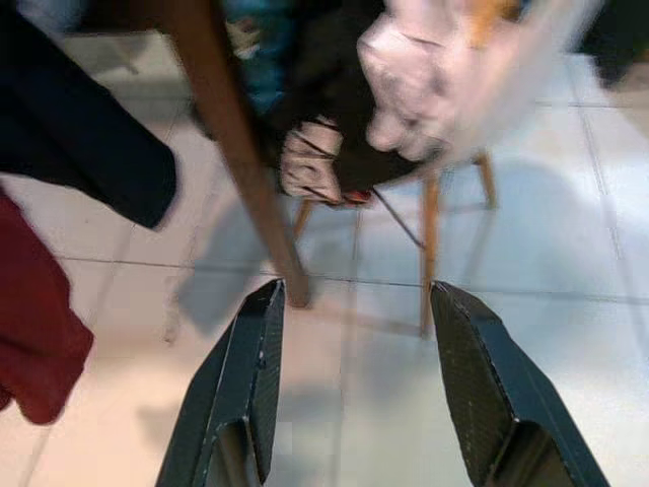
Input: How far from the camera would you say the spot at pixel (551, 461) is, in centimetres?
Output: I'd estimate 6.4 centimetres.
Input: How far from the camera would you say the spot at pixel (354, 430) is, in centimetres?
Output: I'd estimate 75.1 centimetres.
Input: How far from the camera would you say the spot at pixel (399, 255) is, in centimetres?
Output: I'd estimate 90.6 centimetres.
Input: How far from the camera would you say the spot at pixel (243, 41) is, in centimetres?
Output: I'd estimate 41.9 centimetres.
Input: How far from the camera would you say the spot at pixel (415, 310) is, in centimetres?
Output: I'd estimate 84.3 centimetres.
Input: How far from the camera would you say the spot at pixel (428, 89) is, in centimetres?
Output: I'd estimate 40.3 centimetres.
